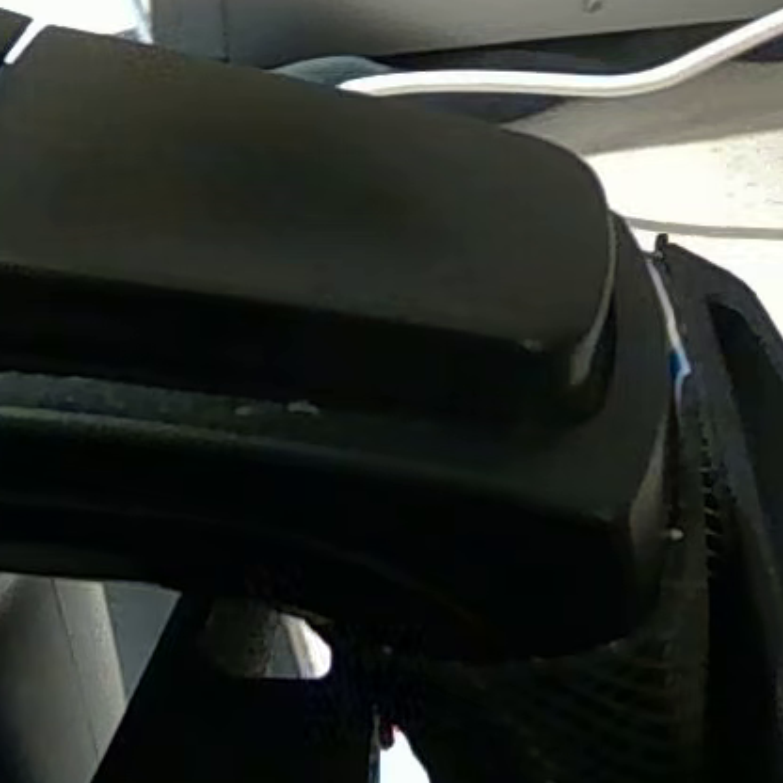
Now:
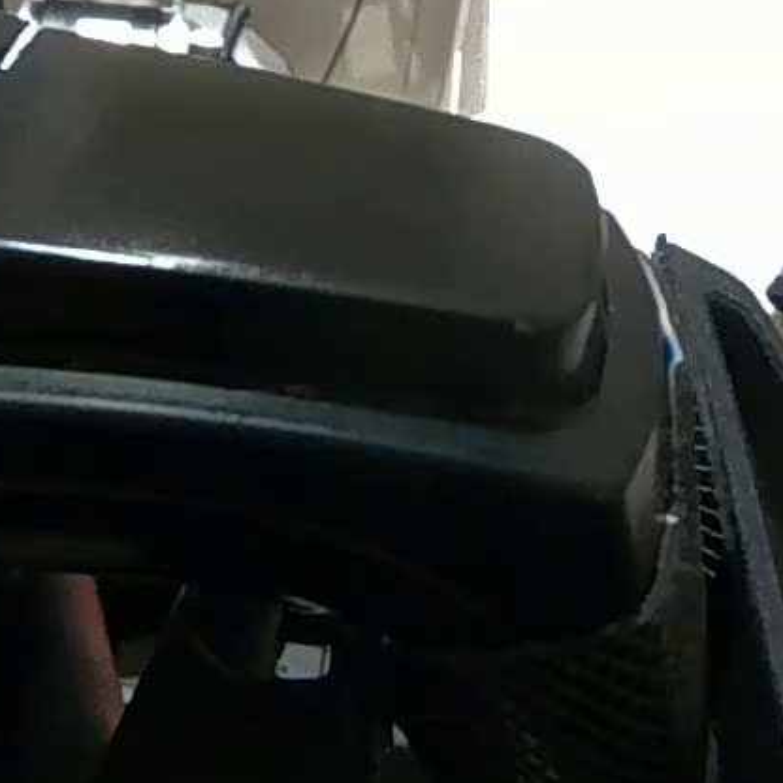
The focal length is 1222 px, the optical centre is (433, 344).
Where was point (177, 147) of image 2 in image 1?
on the gripper
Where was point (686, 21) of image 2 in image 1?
out of view
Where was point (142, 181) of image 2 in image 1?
on the gripper
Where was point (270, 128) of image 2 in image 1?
on the gripper
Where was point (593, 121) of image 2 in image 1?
out of view
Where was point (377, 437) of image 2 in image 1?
on the gripper
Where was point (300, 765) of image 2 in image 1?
on the gripper
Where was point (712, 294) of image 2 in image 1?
on the gripper
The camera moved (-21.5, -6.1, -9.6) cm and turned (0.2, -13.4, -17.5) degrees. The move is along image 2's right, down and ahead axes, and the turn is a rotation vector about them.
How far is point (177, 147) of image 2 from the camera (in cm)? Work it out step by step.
In image 1: it moves with the camera, so can't triangulate
Estimated depth ≈ 7.1 cm
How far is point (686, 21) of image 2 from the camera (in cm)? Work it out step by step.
In image 1: out of view, so can't triangulate
Estimated depth ≈ 73.7 cm
